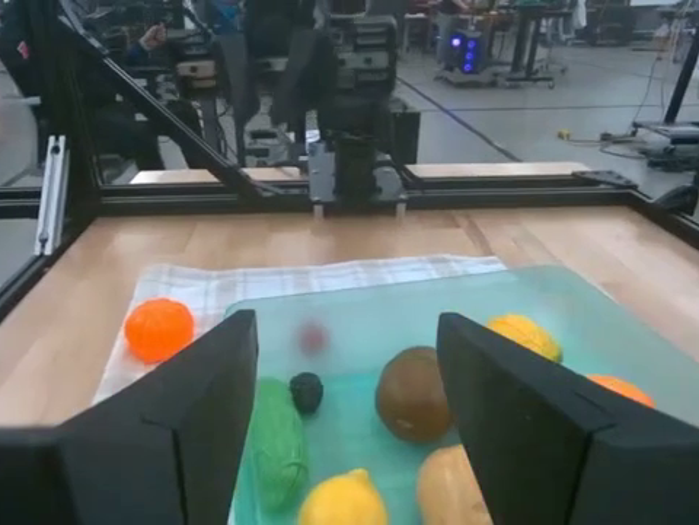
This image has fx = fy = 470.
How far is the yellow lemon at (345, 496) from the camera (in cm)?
22.5
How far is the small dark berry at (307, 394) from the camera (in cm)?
30.1
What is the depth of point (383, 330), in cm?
34.7
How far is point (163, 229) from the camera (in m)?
0.590
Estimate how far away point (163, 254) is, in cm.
53.1
